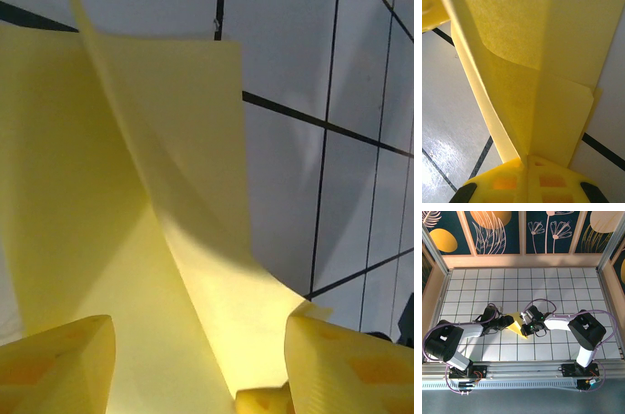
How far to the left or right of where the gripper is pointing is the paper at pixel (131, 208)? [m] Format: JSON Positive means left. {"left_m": 0.021}
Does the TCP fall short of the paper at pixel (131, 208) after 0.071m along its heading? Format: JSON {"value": false}
